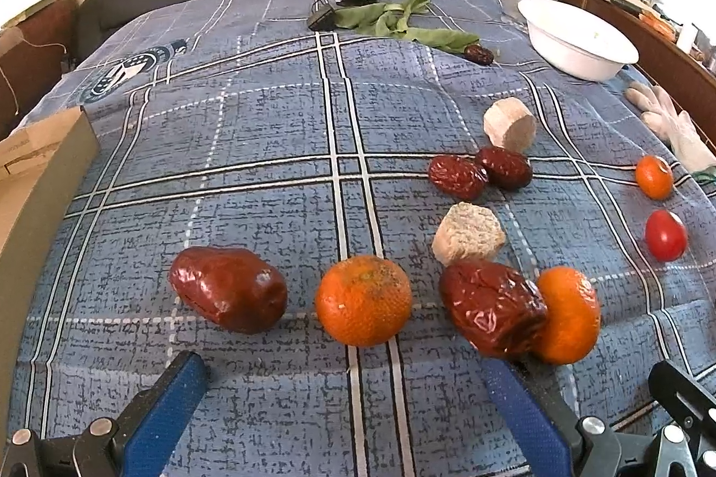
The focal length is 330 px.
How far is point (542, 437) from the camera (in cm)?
6.5
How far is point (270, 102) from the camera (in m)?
0.198
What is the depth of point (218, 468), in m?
0.090
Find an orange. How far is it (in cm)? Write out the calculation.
Location: (363, 300)
Opposite edges: (314, 301), (412, 301)
Apparent size = 412 - 314 = 98 px
True size ≈ 3.1 cm
Distance = focal length × true size / apparent size = 330 × 3.1 / 98 = 10.4 cm
